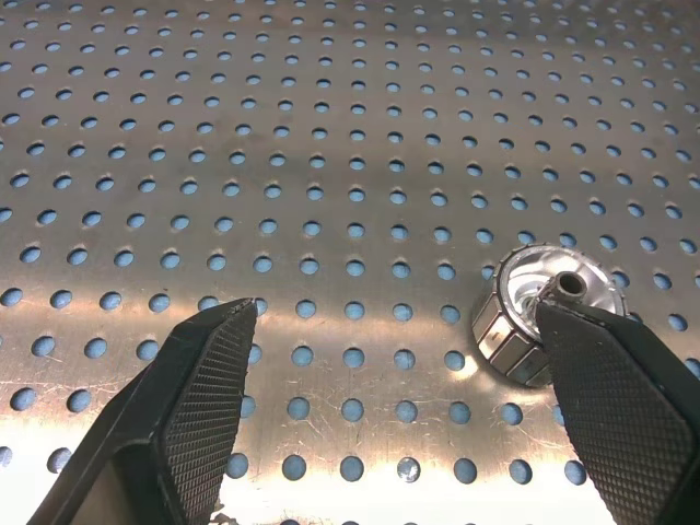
Comparing the spot at pixel column 482, row 377 and the spot at pixel column 175, row 454, the smaller distance from the camera belongs to the spot at pixel column 175, row 454.
The range from the camera to the spot at pixel column 348, row 203 is 20.0 centimetres.
Ranking the spot at pixel column 400, row 454 and the spot at pixel column 572, row 387 by depth, the farther comes out as the spot at pixel column 400, row 454.
From the lens, the spot at pixel column 341, row 49 is about 25.6 centimetres away.
Between the spot at pixel column 341, row 49 and the spot at pixel column 676, row 226, the distance is 20.0 centimetres.
The distance from the camera to the spot at pixel column 676, row 226 is 20.3 centimetres.
